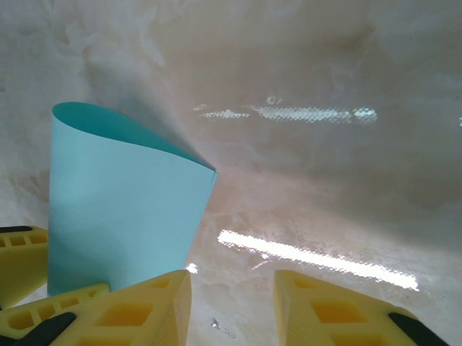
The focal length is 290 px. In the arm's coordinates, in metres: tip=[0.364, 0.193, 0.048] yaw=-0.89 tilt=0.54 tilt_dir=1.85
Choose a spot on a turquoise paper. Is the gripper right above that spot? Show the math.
Turquoise paper: at (128, 194)
Where the gripper would land: (274, 236)
Error right in the picture ≈ -0.072 m
Error up in the picture ≈ 0.013 m
Picture right, in the arm's axes = (cos(yaw), sin(yaw)) = (cos(-0.89), sin(-0.89)) = (0.629, -0.777)
Picture up, in the arm's axes = (-sin(yaw), cos(yaw)) = (0.777, 0.629)
Move = error right · picture right + error up · picture up = -0.072 · (0.629, -0.777) + 0.013 · (0.777, 0.629) = (-0.035, 0.064) m
Target = tip + move = (0.364, 0.193) + (-0.035, 0.064) = (0.329, 0.257) m
Length of the move = √((-0.035)² + 0.064²) = 0.073 m
Lined up (within 0.02 m)? 0.073 ≥ 0.02, so no
